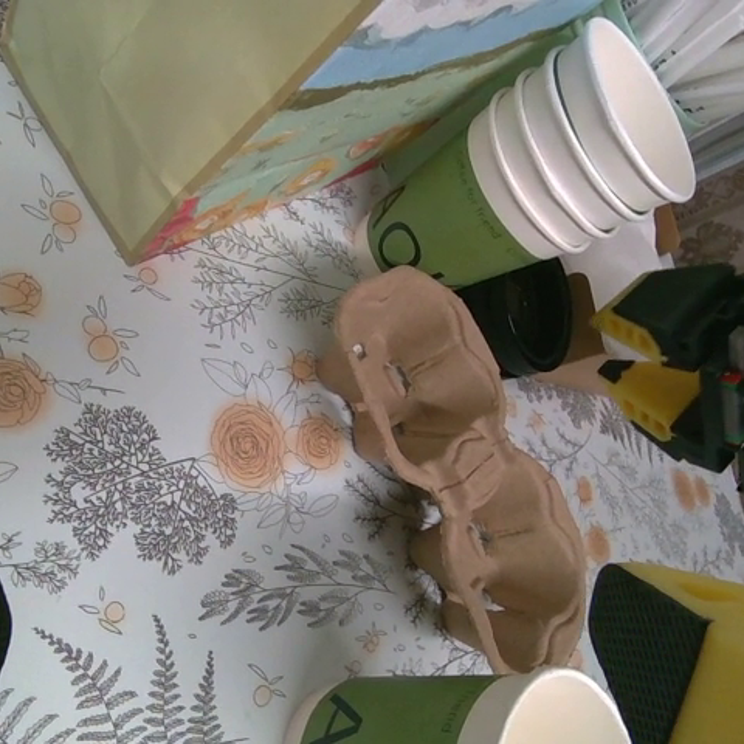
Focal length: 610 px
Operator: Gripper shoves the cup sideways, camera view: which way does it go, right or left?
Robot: Right
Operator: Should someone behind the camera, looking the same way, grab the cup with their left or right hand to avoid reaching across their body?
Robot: Right
